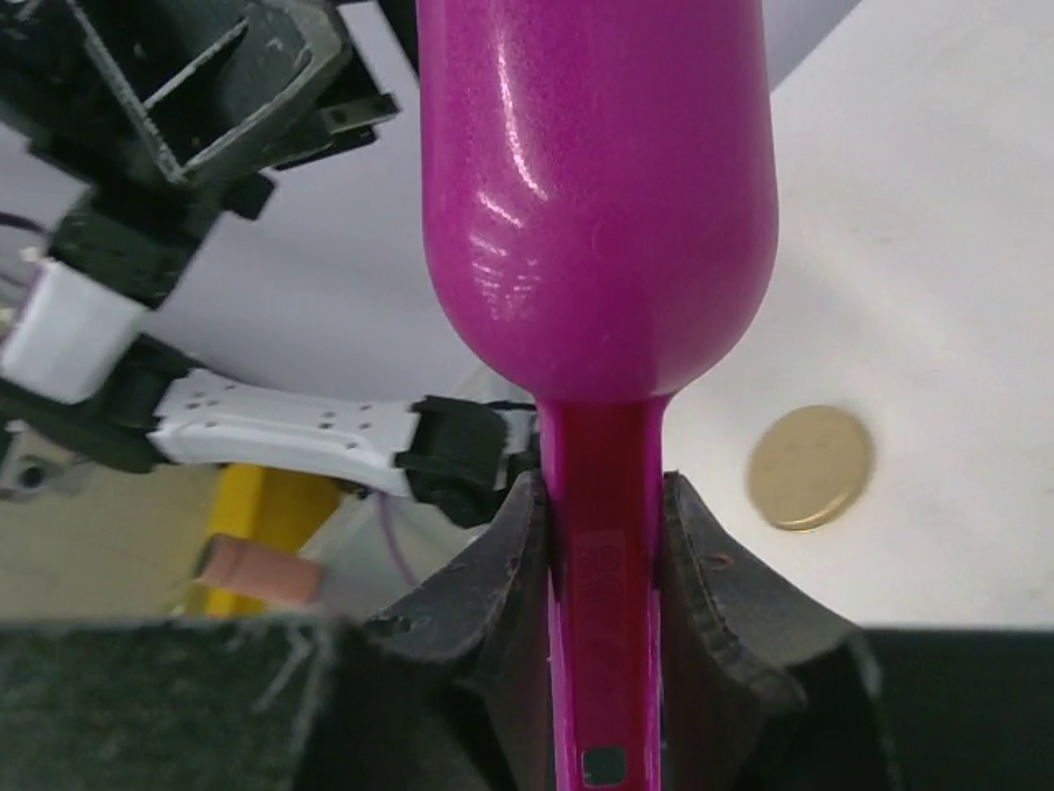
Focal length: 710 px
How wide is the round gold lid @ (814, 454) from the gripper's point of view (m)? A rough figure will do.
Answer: 0.08 metres.
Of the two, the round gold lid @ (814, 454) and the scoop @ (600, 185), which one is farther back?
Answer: The round gold lid.
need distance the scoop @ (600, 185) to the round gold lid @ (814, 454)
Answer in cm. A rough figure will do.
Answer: 38 centimetres.
